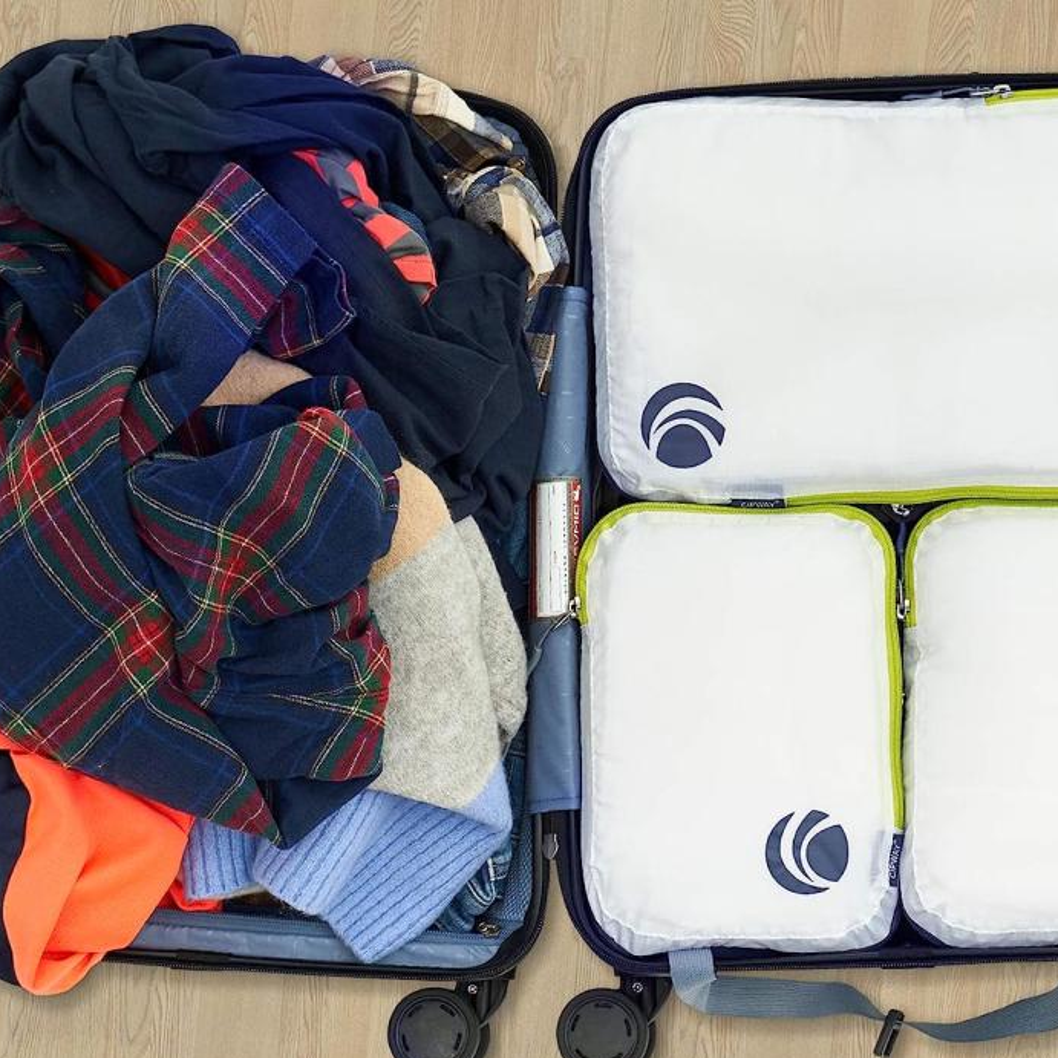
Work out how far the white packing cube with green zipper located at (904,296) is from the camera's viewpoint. Roughly 45.6 inches.
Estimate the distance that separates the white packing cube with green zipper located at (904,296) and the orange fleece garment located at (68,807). Roughly 21.1 inches.
